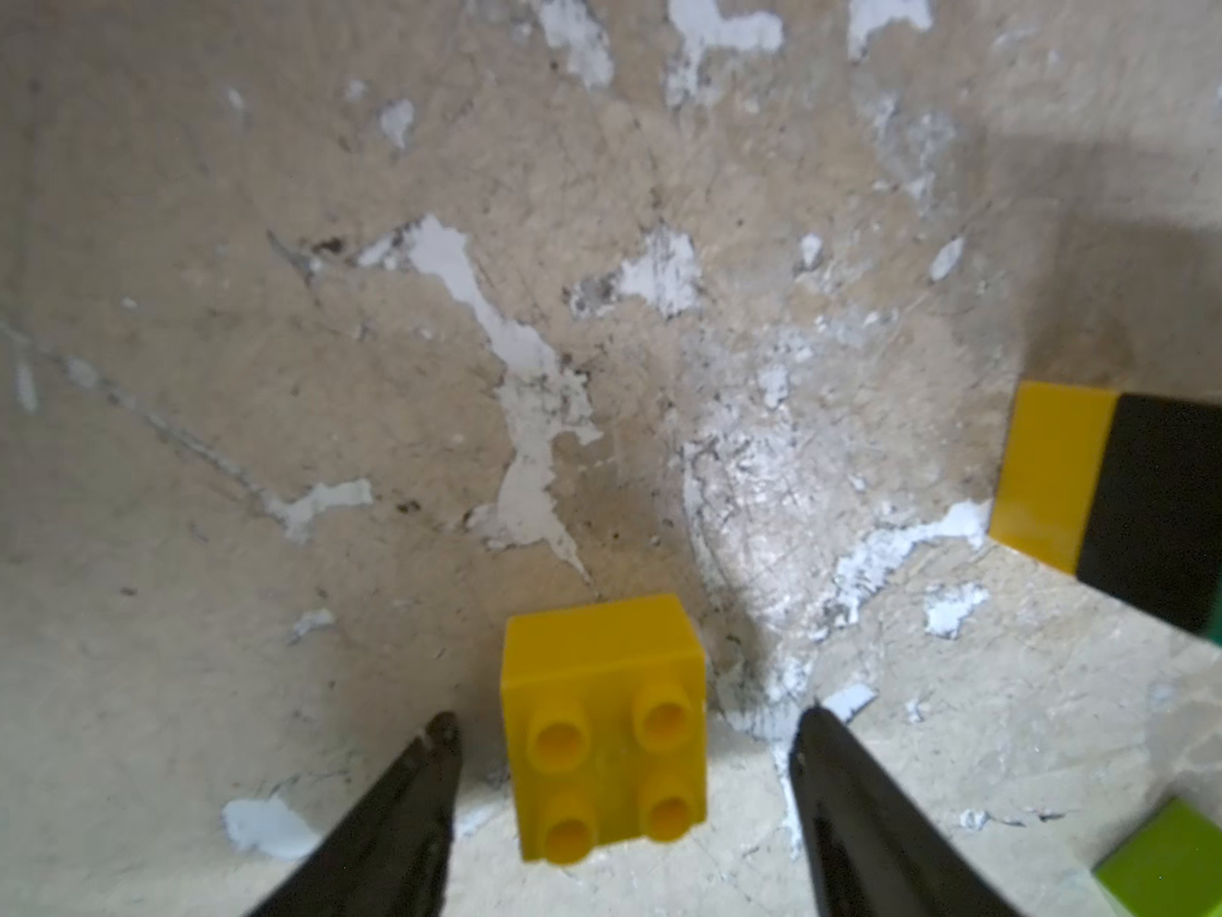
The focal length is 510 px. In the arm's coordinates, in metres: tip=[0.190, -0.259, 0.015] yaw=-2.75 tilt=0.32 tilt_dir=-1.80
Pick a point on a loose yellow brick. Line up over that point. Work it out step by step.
Loose yellow brick: pixel (602, 730)
Going straight down, the gripper lands at: (639, 741)
Offset right in the picture ≈ -0.008 m
Offset up in the picture ≈ 0.014 m
Picture right, in the arm's axes = (cos(yaw), sin(yaw)) = (cos(-2.75), sin(-2.75)) = (-0.924, -0.382)
Picture up, in the arm's axes = (-sin(yaw), cos(yaw)) = (0.382, -0.924)
Move = offset right × picture right + offset up × picture up = -0.008 × (-0.924, -0.382) + 0.014 × (0.382, -0.924) = (0.013, -0.010) m
New position = tip + move = (0.190, -0.259) + (0.013, -0.010) = (0.203, -0.269) m
Distance to move = √(0.013² + (-0.010)²) = 0.016 m
Lined up before moving (within 0.02 m)? 0.016 < 0.02, so yes
